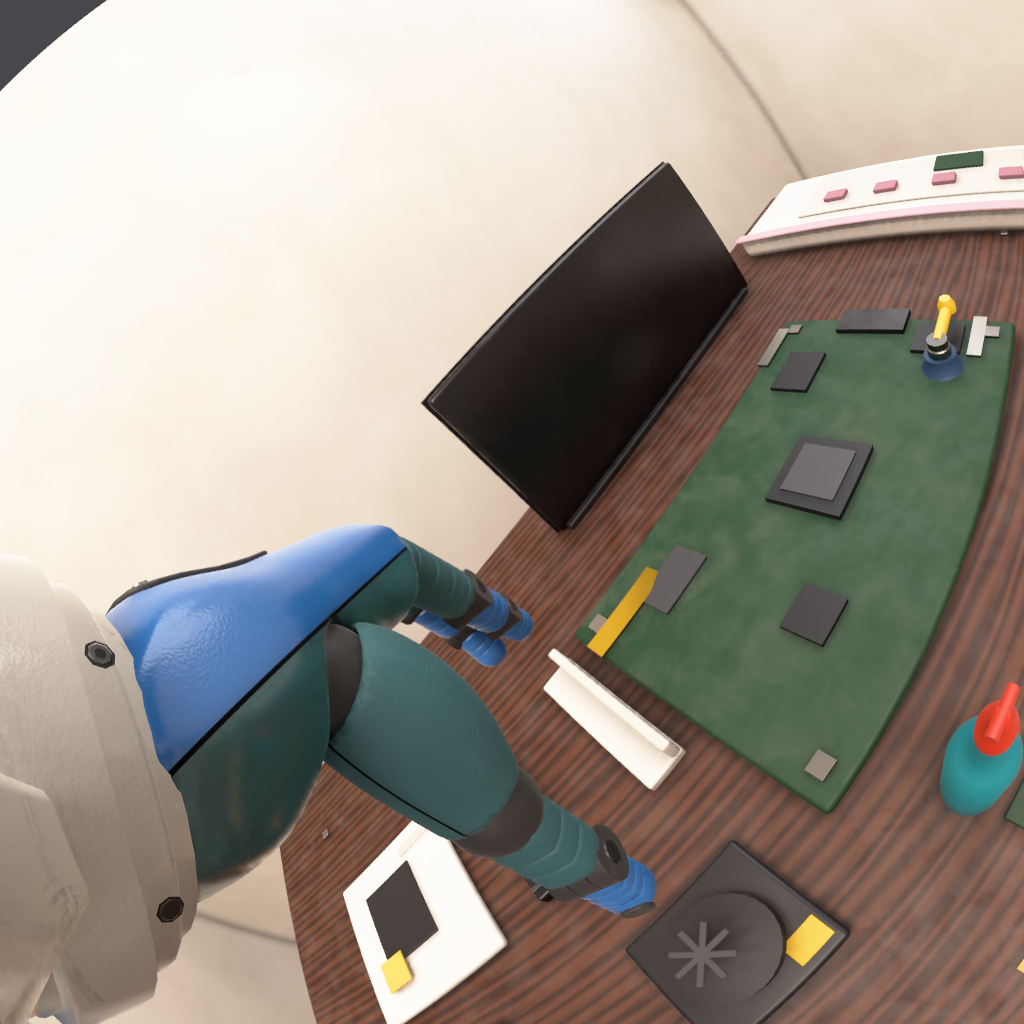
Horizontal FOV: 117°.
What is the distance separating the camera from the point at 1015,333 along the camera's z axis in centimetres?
36.7

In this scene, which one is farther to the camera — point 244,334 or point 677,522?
point 244,334

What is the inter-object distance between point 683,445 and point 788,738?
0.471 meters

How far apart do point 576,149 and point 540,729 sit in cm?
137.2

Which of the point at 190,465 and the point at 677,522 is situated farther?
the point at 190,465

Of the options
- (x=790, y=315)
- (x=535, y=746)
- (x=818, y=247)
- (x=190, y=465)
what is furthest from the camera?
(x=190, y=465)

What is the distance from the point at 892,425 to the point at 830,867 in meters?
0.450

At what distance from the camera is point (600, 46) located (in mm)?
1059

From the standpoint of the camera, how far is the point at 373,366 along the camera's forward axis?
1035mm

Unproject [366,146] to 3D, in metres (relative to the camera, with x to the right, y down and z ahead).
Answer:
(-0.331, -0.830, 0.899)

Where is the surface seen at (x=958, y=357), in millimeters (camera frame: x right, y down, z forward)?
(519, -179, 401)

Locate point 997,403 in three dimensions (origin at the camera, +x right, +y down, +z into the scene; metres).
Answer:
(0.514, -0.115, 0.346)

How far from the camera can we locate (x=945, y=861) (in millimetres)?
198

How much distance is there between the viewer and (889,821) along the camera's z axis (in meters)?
0.252

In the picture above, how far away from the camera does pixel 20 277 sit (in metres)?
0.617

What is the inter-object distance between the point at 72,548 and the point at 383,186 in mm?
1062

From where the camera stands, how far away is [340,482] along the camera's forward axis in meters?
1.057

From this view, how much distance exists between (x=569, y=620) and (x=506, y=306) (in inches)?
31.66

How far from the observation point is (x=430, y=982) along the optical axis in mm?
380

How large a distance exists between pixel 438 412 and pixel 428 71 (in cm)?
99.5

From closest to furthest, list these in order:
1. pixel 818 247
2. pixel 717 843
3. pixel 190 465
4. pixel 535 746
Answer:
pixel 717 843 < pixel 535 746 < pixel 818 247 < pixel 190 465

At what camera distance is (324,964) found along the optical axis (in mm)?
484

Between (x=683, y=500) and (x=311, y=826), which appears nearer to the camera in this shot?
(x=683, y=500)
